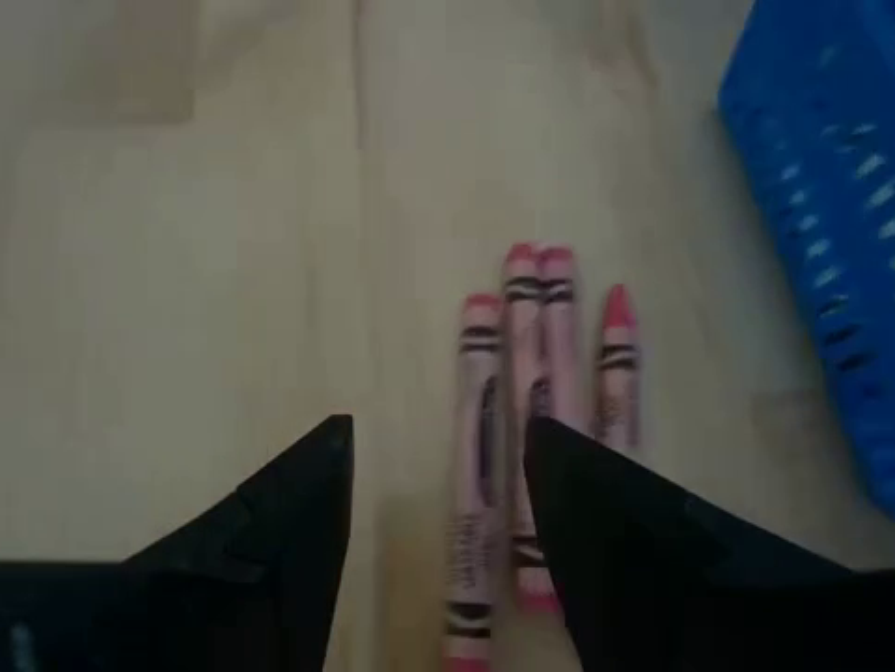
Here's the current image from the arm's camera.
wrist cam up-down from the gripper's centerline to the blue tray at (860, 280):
up by 2.3 cm
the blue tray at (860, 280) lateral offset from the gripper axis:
right by 9.4 cm
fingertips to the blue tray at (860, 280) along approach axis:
3.3 cm
